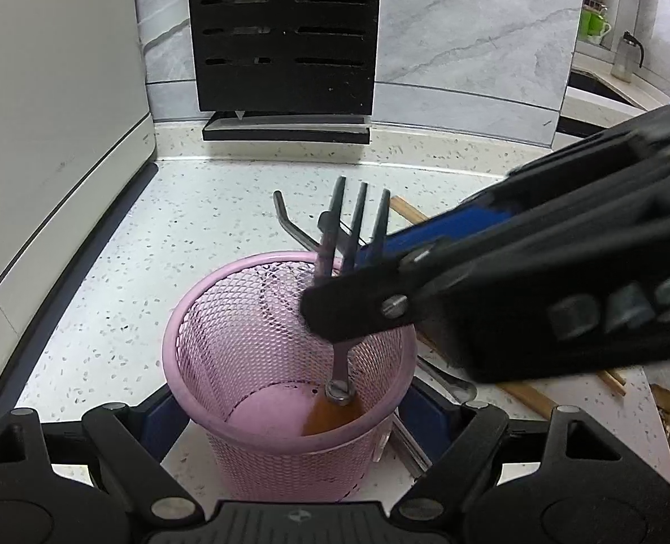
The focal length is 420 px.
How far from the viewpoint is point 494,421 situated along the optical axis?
3.56 inches

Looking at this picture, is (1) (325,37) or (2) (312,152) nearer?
(1) (325,37)

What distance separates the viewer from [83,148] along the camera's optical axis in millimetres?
275

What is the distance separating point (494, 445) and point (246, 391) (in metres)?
0.14

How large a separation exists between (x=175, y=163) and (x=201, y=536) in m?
0.43

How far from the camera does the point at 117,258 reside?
30.7 centimetres

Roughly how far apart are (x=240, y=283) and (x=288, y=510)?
0.11m

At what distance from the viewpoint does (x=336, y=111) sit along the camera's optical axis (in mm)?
359

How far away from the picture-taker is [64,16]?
0.21 m

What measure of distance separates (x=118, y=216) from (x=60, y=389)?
0.18 metres

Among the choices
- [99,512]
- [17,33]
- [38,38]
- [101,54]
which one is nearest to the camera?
[99,512]

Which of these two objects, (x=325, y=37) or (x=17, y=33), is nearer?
(x=17, y=33)

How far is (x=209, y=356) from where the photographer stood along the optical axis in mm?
159

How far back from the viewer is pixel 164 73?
378 mm

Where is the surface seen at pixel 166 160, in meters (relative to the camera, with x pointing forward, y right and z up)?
(0.429, -0.183, 0.125)

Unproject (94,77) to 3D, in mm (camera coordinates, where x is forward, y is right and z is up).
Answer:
(270, -188, 158)

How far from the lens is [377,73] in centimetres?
38.1

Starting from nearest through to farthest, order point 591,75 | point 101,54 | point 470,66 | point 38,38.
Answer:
point 38,38, point 101,54, point 470,66, point 591,75

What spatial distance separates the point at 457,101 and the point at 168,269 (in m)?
0.32

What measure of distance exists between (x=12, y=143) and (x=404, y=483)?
29.5cm

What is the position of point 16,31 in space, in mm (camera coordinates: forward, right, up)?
(167, -185, 148)

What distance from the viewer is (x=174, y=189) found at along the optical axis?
0.39 meters

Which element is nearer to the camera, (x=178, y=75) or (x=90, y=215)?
(x=90, y=215)
